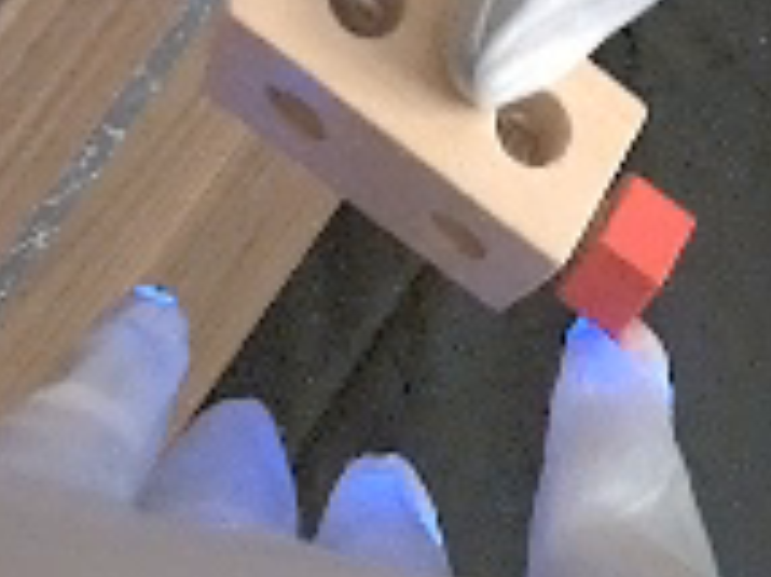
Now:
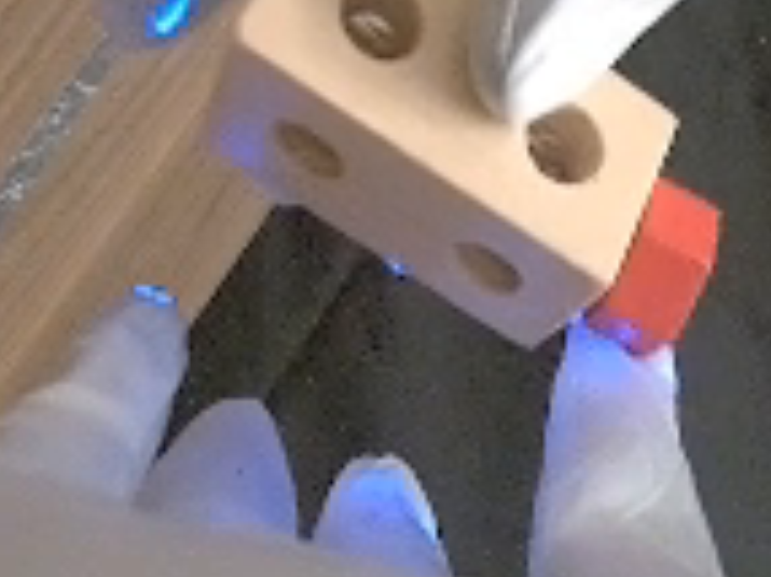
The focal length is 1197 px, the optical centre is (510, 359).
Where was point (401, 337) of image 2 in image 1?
[437, 388]
